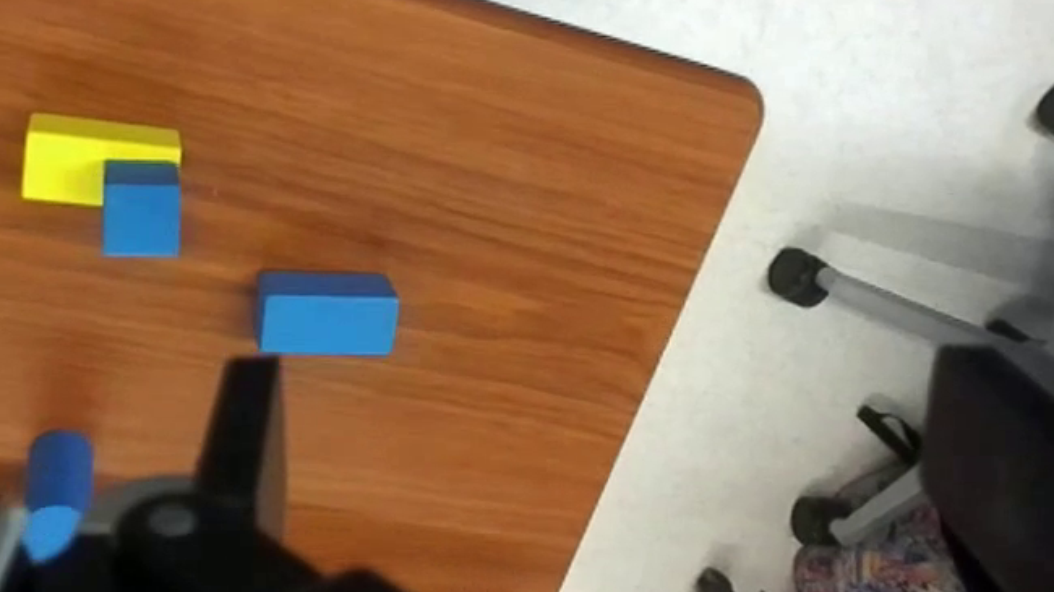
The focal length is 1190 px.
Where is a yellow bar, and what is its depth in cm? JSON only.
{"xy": [73, 145], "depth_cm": 45.9}
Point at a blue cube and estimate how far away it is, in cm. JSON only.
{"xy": [325, 312], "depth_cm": 51.4}
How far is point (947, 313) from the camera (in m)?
1.55
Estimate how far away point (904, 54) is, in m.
1.39
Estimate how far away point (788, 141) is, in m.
1.41
